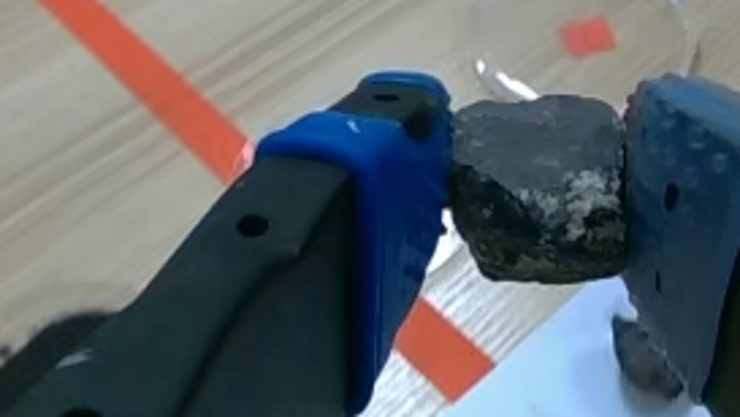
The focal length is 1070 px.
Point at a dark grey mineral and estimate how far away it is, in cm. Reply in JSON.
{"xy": [535, 182], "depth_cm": 13.6}
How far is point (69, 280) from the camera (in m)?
0.377
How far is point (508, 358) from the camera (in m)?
0.341
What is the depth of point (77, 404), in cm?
7.7
